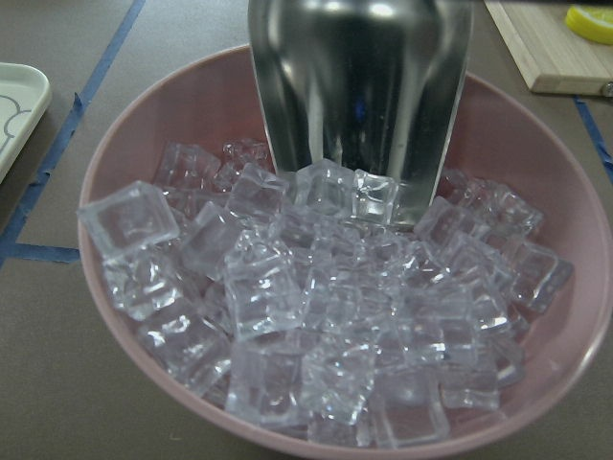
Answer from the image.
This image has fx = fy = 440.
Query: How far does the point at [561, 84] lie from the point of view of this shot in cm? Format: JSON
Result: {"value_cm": 38.1}
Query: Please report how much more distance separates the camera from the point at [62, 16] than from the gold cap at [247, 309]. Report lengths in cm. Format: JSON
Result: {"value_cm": null}
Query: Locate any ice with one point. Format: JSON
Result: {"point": [326, 325]}
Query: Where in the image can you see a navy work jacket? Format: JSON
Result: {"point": null}
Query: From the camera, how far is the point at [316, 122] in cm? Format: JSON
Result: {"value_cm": 21.7}
